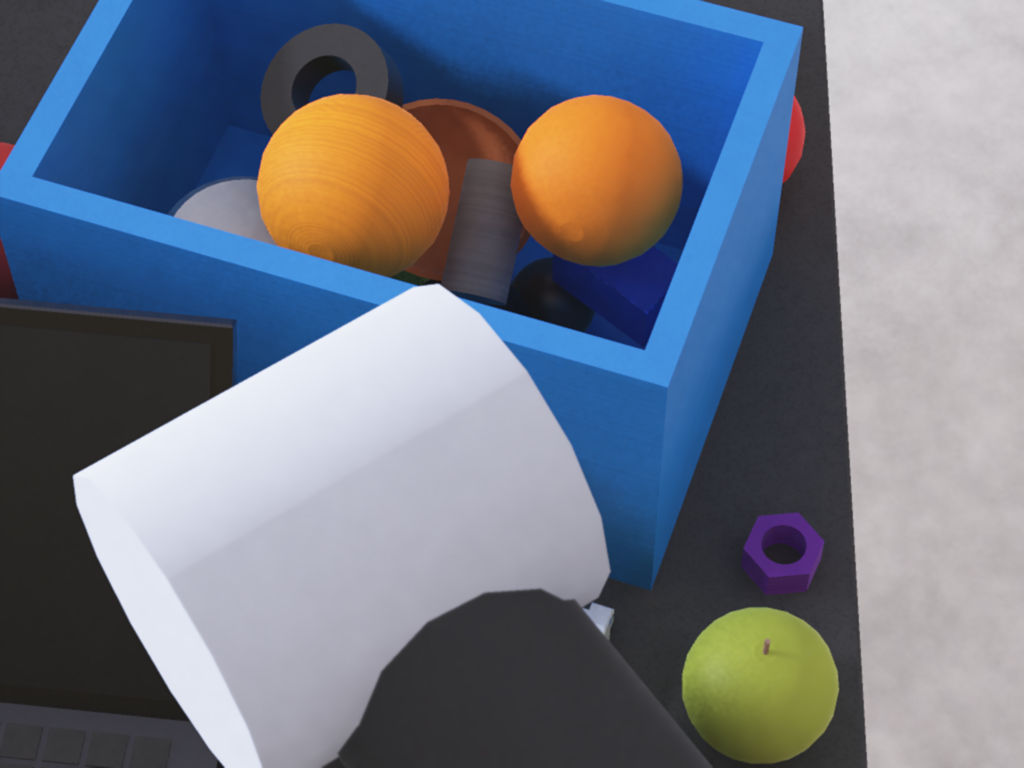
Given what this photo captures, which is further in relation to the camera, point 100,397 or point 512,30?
point 512,30

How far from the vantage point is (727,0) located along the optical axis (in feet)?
4.419

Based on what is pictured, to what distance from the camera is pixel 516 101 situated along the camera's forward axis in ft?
3.944

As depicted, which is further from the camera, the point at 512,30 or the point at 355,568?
the point at 512,30

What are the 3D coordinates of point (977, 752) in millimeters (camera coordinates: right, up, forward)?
(389, -308, 2115)

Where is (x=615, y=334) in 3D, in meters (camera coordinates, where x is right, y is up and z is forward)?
(0.050, 0.024, 1.227)

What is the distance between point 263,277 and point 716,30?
232mm

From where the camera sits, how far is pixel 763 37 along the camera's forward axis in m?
1.110

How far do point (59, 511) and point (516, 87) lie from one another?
301 mm

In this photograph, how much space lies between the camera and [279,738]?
1.615 ft

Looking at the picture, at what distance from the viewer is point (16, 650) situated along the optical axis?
109.9 centimetres

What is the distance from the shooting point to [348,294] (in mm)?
1036

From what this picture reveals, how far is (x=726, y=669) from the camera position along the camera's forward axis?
41.98 inches

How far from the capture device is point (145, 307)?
1.099 m

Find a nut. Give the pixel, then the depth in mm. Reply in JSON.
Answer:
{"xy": [787, 534], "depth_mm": 1158}

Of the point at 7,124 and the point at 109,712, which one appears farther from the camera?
the point at 7,124

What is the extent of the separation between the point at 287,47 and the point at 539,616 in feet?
2.252

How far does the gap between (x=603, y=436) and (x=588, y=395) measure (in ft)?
0.095
